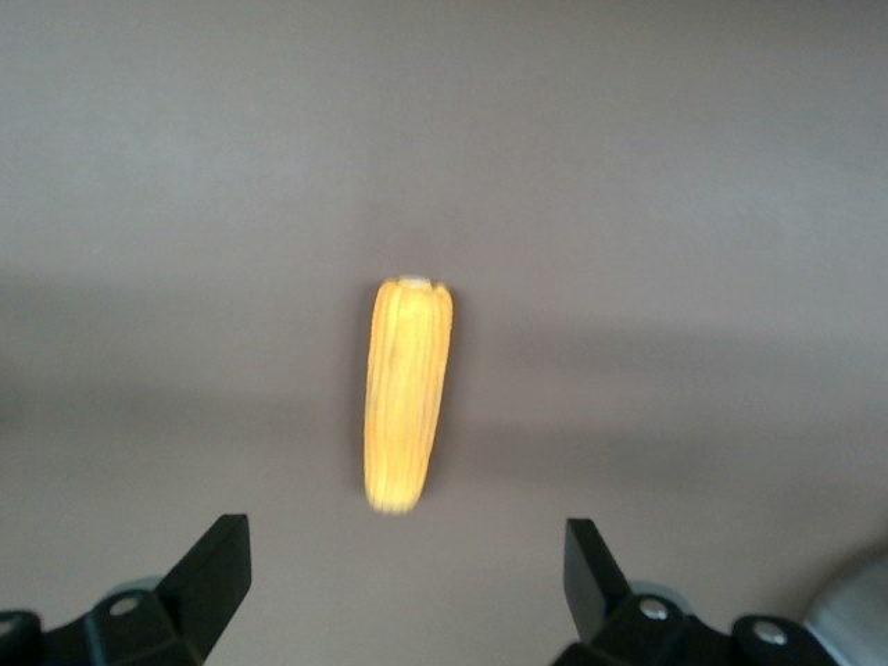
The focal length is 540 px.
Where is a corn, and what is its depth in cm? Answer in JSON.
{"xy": [414, 308], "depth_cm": 32.5}
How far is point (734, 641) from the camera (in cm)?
9.7
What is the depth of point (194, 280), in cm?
37.1
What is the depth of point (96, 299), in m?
0.373
